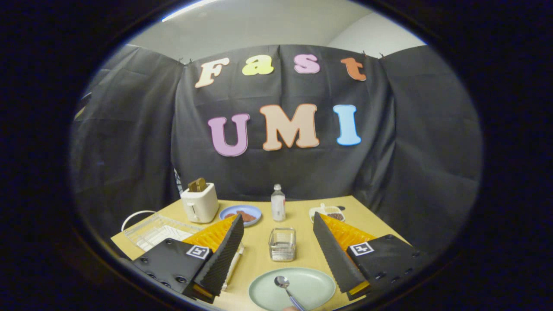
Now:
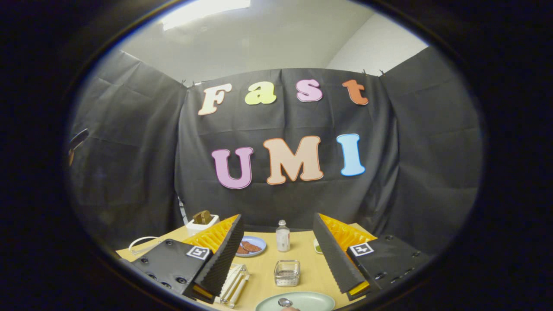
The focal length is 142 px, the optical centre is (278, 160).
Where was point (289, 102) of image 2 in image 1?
[286, 73]
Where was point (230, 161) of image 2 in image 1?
[227, 128]
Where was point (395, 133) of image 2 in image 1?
[393, 110]
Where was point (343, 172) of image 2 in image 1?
[339, 140]
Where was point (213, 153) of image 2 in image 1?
[210, 122]
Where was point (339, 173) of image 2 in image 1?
[335, 141]
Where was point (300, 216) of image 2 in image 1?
[295, 184]
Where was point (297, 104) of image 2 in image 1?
[294, 75]
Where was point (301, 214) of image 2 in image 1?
[297, 182]
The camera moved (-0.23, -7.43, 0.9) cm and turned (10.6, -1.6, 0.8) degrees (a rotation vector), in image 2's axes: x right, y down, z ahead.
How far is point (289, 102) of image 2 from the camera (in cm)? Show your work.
Same point in image 1: (286, 73)
Lens distortion: too large to triangulate
Depth ≈ 92.4 cm
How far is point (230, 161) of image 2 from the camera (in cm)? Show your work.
Same point in image 1: (227, 128)
Lens distortion: too large to triangulate
Depth ≈ 89.1 cm
